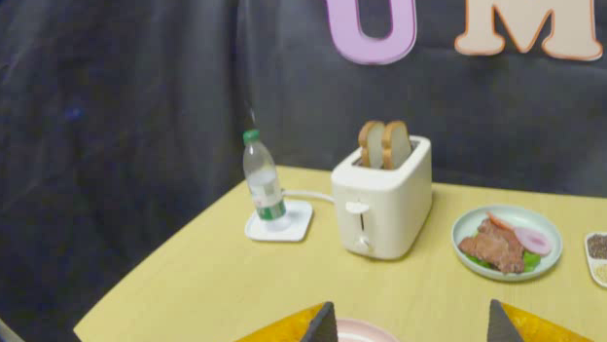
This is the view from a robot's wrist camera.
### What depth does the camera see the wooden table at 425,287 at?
42.1 cm

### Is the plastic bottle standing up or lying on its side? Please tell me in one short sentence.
The bottle is standing upright.

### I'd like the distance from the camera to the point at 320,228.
63.2 cm

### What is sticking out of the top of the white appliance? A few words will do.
two slices of bread

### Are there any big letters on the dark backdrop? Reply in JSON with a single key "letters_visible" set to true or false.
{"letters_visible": true}

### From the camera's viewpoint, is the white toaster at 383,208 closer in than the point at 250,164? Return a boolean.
true

